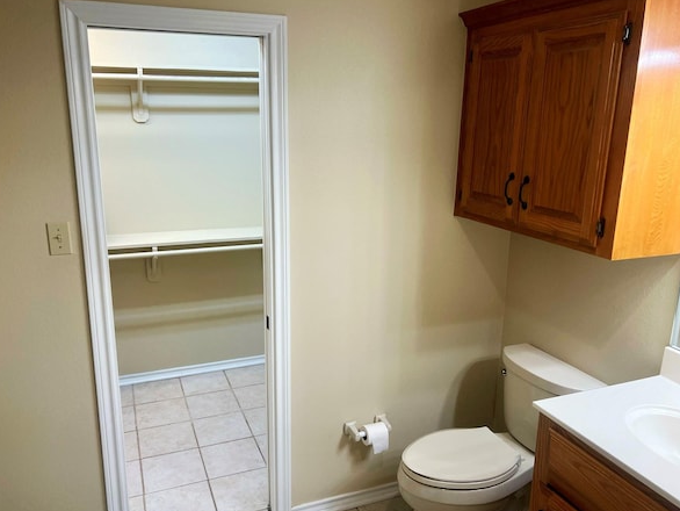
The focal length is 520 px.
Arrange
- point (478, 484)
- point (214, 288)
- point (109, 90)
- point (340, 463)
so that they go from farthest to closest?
1. point (214, 288)
2. point (109, 90)
3. point (340, 463)
4. point (478, 484)

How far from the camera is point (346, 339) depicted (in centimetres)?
217

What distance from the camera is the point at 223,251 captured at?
3.26 m

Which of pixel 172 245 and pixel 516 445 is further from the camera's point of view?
pixel 172 245

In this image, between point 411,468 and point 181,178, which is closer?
point 411,468

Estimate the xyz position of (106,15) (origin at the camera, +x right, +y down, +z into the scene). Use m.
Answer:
(-0.71, -0.73, 1.57)

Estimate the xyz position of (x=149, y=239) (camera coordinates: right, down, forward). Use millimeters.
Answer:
(-1103, -91, 2983)

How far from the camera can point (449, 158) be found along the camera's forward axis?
2157 millimetres

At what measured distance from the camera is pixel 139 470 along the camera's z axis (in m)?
2.58

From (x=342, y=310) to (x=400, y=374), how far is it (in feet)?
1.43

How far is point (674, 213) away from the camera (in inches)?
62.0

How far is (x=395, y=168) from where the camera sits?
2074 millimetres

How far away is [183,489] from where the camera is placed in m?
2.45

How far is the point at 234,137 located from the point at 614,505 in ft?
8.85

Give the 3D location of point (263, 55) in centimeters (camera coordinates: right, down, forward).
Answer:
(-26, -69, 179)

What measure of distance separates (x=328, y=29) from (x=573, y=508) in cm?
169

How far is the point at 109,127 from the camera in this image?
2928 millimetres

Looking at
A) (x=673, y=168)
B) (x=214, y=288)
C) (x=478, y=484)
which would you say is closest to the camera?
(x=673, y=168)

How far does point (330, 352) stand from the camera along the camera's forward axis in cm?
215

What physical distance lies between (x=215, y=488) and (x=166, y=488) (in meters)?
0.23

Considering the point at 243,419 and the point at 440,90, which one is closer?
the point at 440,90

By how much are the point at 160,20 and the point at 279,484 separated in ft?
6.02

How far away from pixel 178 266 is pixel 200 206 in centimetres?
40
